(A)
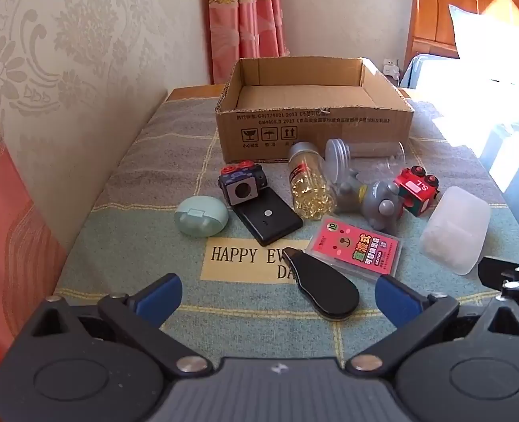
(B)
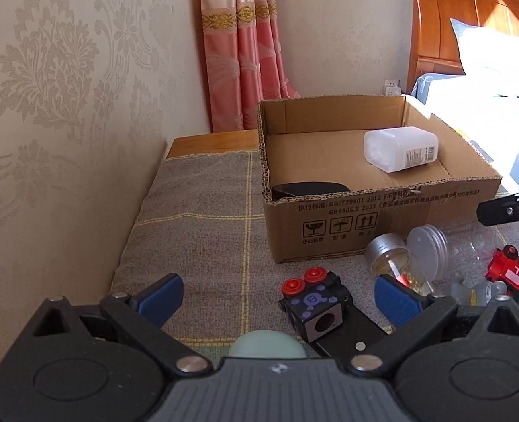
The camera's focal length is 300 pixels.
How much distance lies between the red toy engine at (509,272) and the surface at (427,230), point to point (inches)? Around 4.1 inches.
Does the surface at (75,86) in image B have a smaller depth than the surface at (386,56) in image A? Yes.
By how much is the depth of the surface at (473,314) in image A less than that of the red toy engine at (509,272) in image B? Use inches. 5.3 inches.
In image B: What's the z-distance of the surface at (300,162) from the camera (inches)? Around 15.4 inches.
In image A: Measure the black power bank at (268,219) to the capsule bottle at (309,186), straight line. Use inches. Around 2.2 inches.
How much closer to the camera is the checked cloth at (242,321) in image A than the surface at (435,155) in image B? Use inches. 3.8 inches.
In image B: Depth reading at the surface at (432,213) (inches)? Around 10.0 inches.
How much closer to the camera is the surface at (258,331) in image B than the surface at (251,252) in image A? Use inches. 3.1 inches.
